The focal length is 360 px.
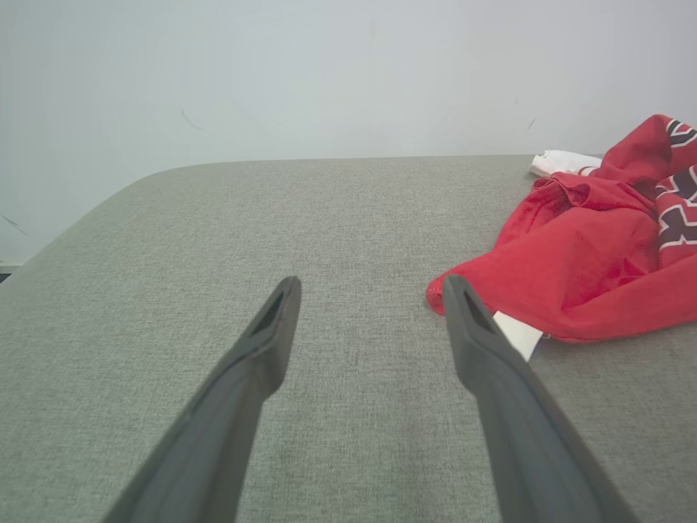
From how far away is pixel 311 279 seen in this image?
0.810ft

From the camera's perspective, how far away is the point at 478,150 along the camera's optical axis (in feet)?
2.007

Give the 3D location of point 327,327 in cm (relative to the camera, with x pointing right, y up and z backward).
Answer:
(-1.2, -4.0, -21.3)

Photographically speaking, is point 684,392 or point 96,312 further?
point 96,312

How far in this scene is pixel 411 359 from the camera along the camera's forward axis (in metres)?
0.192

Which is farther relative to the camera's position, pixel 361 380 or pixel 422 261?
pixel 422 261

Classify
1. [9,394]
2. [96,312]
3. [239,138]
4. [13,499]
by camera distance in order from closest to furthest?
[13,499] < [9,394] < [96,312] < [239,138]

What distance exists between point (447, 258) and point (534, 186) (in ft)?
0.404

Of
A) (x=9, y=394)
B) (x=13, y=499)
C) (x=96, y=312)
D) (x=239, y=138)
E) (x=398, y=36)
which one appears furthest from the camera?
(x=239, y=138)

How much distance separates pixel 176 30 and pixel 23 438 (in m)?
0.583

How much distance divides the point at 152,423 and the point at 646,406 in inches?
9.97

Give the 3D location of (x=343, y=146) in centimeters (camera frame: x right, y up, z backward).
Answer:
(-0.7, 20.3, -62.5)

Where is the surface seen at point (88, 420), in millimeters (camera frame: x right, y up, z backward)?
(-138, -84, -184)

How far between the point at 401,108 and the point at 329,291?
1.495 feet

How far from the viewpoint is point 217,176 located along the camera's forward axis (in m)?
0.429

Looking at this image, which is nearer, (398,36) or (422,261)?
(422,261)

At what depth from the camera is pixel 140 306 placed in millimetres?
243

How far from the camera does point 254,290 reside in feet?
0.798

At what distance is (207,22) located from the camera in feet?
1.766

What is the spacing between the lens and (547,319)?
0.552ft

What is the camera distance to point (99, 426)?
181 millimetres

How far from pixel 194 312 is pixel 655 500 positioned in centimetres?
26.4

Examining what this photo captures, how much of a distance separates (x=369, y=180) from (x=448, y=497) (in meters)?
0.298
